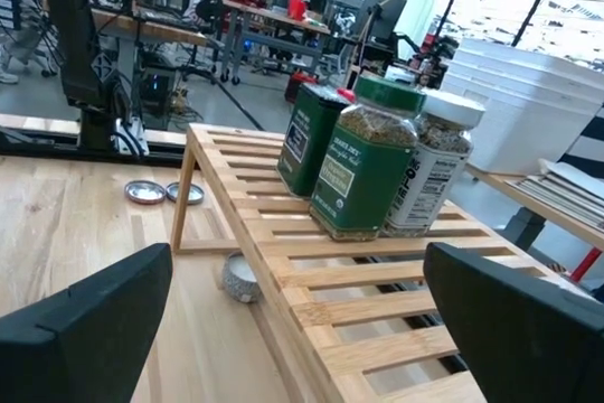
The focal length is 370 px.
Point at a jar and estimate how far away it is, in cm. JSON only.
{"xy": [373, 141], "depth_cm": 22.3}
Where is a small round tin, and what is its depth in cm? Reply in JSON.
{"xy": [144, 191], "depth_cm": 56.8}
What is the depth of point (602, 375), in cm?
5.7
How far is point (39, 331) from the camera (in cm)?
5.8
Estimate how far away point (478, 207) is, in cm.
289.4
